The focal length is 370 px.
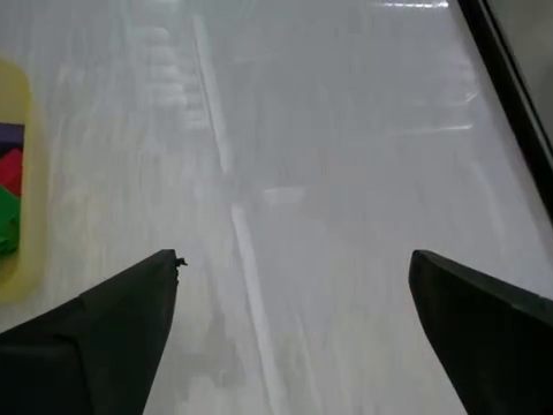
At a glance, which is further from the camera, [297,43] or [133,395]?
[297,43]

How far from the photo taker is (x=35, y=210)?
217mm

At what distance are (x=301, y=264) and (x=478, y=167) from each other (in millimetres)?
213

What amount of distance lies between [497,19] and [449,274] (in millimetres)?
462

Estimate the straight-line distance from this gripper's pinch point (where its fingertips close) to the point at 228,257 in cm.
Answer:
16.7

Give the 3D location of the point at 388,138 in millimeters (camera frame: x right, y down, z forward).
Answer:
(102, -63, 352)

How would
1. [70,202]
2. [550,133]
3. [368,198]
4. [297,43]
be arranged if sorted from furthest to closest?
[550,133] > [297,43] > [368,198] > [70,202]

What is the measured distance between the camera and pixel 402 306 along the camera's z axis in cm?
30.1

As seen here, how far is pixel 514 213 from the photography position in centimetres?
36.9

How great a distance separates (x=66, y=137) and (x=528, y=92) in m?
0.45

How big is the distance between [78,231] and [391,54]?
33.4 cm

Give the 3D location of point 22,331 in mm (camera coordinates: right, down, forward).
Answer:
(-43, 21, 62)

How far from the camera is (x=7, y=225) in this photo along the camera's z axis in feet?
0.67

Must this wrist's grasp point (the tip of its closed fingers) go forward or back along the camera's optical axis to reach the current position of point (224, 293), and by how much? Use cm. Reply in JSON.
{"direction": "forward", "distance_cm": 15.2}

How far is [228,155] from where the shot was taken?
29.8 centimetres

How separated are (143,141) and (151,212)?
0.188ft

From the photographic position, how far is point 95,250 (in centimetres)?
24.5

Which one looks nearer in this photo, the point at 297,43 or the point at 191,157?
the point at 191,157

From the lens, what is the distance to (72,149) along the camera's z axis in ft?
0.86

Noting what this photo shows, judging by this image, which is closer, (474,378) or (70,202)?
(474,378)

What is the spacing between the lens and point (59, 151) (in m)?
0.26

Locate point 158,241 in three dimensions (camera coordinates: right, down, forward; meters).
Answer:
(-0.082, 0.024, 0.259)

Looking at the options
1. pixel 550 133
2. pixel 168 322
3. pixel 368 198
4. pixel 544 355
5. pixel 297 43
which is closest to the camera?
pixel 544 355

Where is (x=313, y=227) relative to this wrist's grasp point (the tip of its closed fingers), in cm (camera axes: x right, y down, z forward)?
(2.5, -0.3, 19.0)

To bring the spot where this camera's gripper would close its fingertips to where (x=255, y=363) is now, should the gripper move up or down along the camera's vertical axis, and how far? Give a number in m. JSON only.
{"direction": "down", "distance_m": 0.086}

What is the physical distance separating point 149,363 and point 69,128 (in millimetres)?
237

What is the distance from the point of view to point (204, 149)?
0.29 metres
